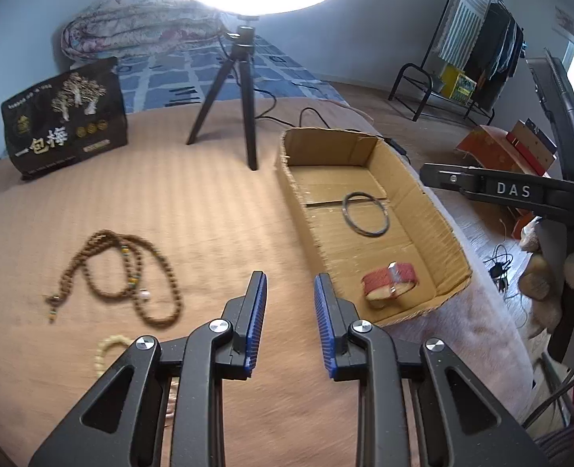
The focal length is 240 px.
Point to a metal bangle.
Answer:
(366, 214)

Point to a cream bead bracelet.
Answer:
(107, 350)

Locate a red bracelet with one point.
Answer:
[389, 285]

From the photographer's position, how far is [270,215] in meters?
0.297

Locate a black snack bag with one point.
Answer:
(66, 118)

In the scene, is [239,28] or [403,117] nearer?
[239,28]

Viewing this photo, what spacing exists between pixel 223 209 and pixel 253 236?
53 millimetres

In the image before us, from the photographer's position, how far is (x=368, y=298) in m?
0.241

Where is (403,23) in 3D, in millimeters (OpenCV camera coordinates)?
(933, -1652, 1228)

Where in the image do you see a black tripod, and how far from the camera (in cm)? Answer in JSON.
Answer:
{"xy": [248, 106], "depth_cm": 30.0}

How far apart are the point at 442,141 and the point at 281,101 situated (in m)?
1.494

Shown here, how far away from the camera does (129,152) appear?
317mm

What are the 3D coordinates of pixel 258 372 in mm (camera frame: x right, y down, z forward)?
(-25, 124, 191)

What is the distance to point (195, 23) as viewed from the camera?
2.118 ft

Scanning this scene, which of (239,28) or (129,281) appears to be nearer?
(129,281)

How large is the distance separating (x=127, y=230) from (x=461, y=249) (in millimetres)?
393

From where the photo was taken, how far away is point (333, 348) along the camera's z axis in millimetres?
74

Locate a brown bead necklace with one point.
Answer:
[129,277]

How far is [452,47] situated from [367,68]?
75.2 centimetres

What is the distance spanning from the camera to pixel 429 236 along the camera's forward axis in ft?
0.925

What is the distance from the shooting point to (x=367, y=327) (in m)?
0.079

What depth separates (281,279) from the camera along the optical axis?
0.819 feet
